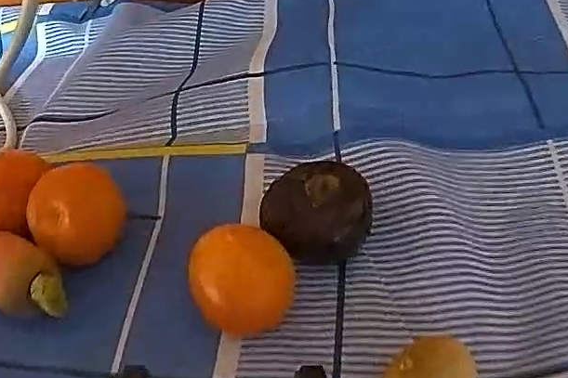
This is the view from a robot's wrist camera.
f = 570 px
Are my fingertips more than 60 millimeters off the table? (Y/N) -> N.
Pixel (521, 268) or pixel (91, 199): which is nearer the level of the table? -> Pixel (521, 268).
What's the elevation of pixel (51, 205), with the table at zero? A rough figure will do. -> About 26 millimeters.
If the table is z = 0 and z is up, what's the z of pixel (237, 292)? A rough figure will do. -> About 18 millimeters.
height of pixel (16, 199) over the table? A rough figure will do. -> About 22 millimeters.
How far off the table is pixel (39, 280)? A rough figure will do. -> About 18 millimeters.
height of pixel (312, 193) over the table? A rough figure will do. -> About 17 millimeters.
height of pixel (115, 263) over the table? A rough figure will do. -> About 0 millimeters.
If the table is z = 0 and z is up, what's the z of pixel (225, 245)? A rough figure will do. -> About 23 millimeters.
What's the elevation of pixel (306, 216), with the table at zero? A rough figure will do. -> About 15 millimeters.
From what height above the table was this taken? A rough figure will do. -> About 163 millimeters.
